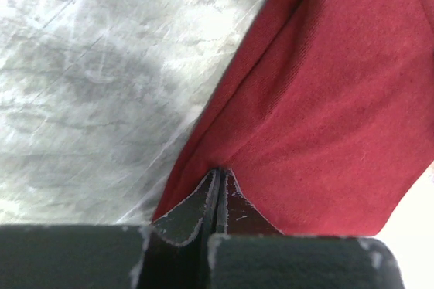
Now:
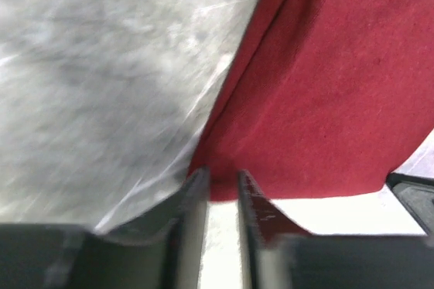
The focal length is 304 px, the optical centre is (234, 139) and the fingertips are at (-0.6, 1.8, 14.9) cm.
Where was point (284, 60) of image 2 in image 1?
[260, 108]
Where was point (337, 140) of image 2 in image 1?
[314, 184]
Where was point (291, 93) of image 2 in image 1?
[264, 139]
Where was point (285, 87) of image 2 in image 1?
[258, 134]
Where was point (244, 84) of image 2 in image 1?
[215, 129]
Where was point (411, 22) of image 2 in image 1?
[399, 74]
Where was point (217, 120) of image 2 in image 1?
[186, 161]
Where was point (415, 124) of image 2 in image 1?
[401, 170]
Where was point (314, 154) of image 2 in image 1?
[287, 197]
